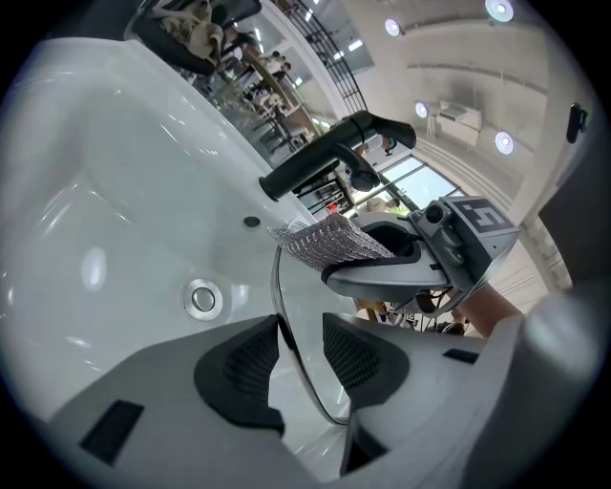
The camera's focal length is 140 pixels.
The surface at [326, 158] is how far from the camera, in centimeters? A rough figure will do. It's about 17 centimeters away.
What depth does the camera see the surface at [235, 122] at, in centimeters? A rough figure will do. About 164 centimeters.
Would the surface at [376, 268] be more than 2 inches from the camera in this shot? Yes.
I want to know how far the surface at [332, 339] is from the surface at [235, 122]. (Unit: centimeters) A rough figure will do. That's roughly 258 centimeters.
